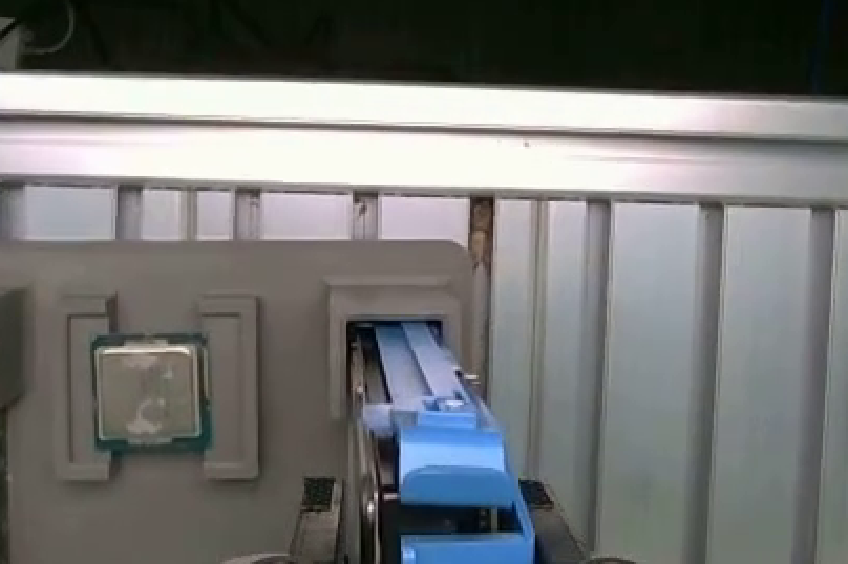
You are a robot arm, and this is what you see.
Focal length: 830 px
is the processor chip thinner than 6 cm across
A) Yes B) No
A
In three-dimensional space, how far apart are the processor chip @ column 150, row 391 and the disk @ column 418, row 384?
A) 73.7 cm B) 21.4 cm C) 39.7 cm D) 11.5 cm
D
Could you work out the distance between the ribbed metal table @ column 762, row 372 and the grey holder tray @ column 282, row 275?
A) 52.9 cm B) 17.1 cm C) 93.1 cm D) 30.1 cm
B
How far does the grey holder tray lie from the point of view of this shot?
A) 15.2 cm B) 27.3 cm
B
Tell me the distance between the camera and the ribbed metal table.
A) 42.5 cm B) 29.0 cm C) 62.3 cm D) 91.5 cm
B
